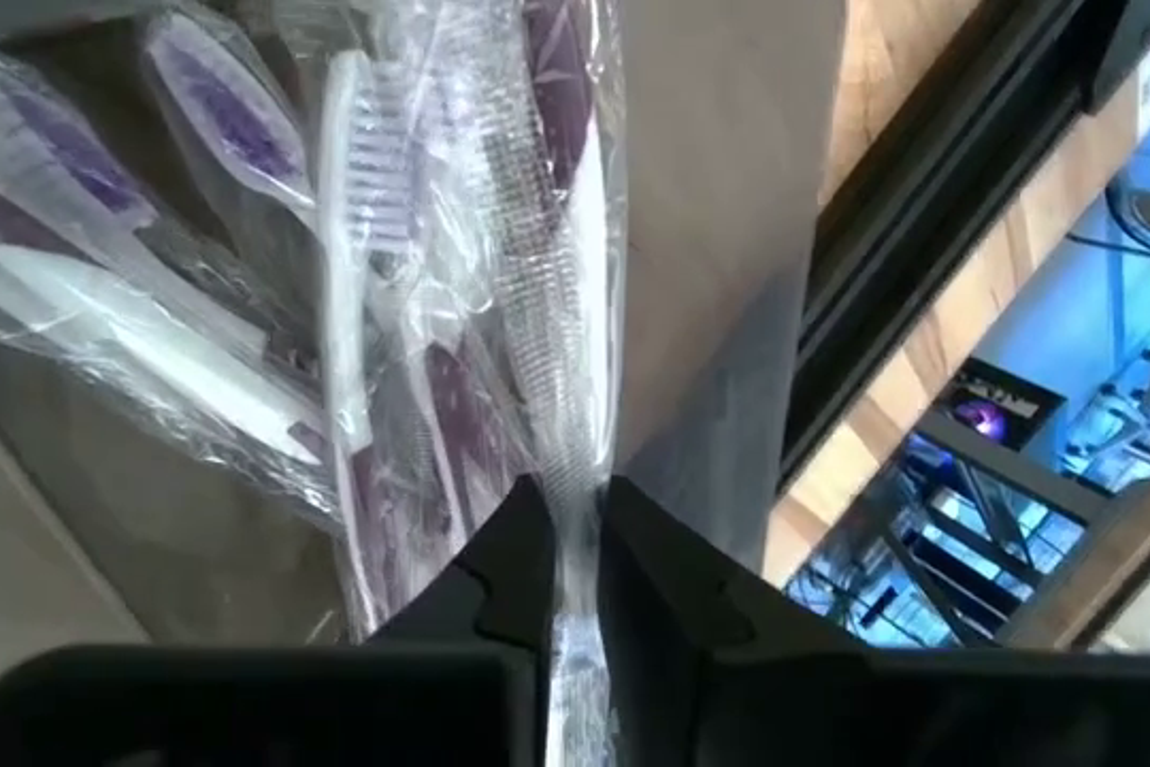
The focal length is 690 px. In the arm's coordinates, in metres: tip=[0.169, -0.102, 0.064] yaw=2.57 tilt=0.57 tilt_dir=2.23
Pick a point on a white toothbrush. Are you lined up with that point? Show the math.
White toothbrush: pixel (541, 299)
Where the gripper would land: (489, 418)
Gap right in the picture ≈ 0.004 m
Gap up in the picture ≈ 0.027 m
Picture right, in the arm's axes = (cos(yaw), sin(yaw)) = (cos(2.57), sin(2.57)) = (-0.841, 0.541)
Picture up, in the arm's axes = (-sin(yaw), cos(yaw)) = (-0.541, -0.841)
Move = gap right × picture right + gap up × picture up = 0.004 × (-0.841, 0.541) + 0.027 × (-0.541, -0.841) = (-0.018, -0.021) m
New position = tip + move = (0.169, -0.102) + (-0.018, -0.021) = (0.151, -0.123) m
Length of the move = √((-0.018)² + (-0.021)²) = 0.028 m
Lined up (within 0.02 m)? 0.028 ≥ 0.02, so no
